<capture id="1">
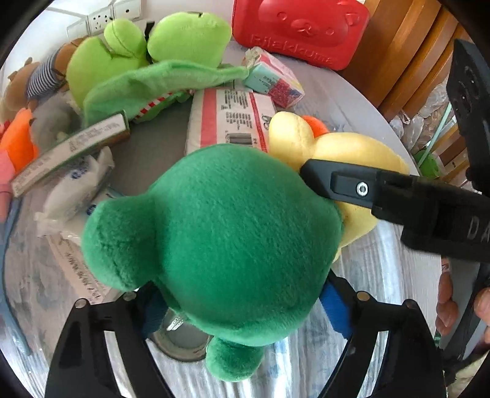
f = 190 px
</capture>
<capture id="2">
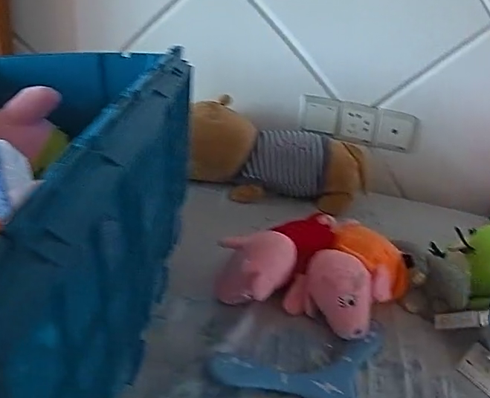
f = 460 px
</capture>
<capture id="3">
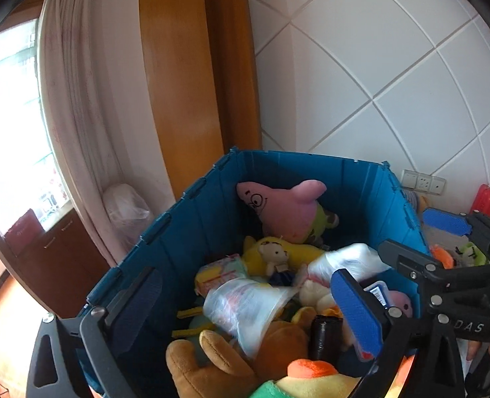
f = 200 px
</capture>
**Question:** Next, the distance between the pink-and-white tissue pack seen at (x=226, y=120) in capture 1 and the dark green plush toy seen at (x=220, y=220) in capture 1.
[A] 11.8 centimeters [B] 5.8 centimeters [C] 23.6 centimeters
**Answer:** A

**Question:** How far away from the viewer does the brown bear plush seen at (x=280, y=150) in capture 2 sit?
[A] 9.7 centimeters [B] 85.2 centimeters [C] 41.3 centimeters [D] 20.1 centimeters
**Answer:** B

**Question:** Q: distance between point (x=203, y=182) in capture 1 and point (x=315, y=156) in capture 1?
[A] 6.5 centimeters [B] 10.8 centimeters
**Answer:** A

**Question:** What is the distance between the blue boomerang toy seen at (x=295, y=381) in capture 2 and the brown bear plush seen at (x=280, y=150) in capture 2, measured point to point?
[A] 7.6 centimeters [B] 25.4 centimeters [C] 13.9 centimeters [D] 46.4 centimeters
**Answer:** D

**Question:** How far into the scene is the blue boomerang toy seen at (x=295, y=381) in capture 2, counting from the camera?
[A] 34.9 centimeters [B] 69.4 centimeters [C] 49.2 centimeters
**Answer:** C

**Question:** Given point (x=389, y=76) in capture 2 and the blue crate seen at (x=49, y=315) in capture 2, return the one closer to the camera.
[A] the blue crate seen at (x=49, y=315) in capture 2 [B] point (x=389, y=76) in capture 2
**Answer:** A

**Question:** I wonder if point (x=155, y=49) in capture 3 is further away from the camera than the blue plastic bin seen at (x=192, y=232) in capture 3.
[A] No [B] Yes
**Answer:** B

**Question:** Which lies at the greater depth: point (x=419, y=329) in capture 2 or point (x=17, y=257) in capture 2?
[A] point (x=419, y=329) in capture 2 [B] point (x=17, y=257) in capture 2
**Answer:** A

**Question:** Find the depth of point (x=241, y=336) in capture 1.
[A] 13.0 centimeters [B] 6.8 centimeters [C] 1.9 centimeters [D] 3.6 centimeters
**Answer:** B

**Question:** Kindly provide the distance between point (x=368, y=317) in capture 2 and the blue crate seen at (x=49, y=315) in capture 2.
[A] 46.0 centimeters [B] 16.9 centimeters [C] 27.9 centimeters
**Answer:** A

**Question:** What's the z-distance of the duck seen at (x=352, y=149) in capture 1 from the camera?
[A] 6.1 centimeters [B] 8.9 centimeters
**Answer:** B

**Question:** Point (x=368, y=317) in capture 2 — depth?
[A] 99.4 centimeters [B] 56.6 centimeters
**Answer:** B

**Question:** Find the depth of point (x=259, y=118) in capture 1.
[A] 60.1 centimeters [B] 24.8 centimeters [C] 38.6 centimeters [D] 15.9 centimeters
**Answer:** D

